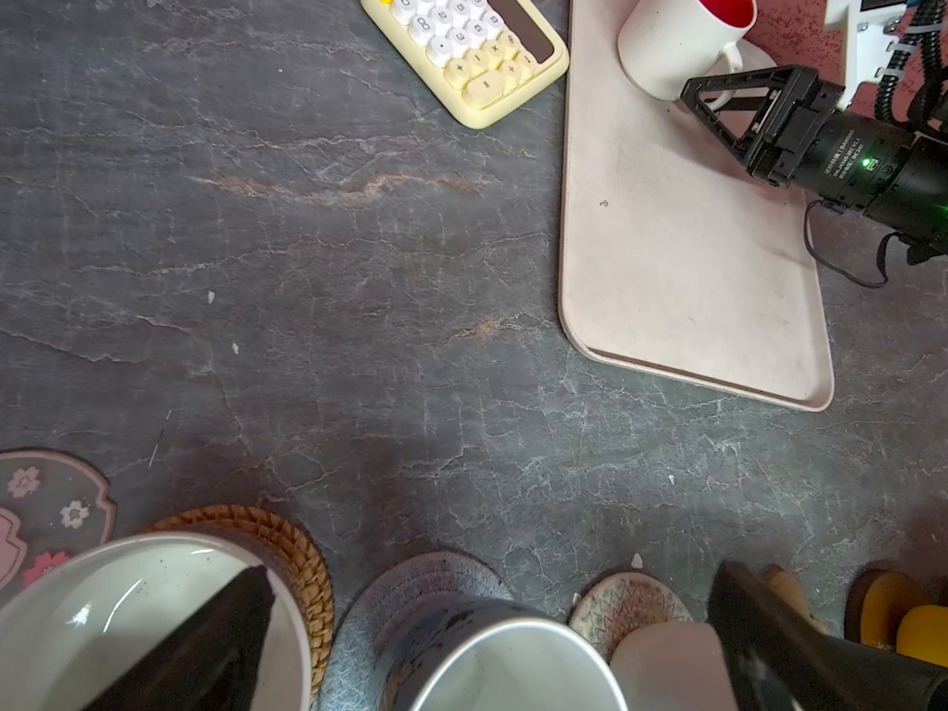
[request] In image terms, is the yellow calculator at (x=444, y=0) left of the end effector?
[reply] yes
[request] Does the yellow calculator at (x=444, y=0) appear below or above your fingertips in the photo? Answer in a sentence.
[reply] In the photo, the yellow calculator at (x=444, y=0) is above the fingertips.
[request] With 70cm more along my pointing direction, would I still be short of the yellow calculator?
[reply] no
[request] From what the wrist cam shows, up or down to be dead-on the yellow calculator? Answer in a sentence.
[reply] In the wrist camera image, pointing straight at the yellow calculator requires the gripper to move up.
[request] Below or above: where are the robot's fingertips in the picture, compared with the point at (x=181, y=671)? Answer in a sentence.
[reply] The robot's fingertips appear above the point at (x=181, y=671) in the picture.
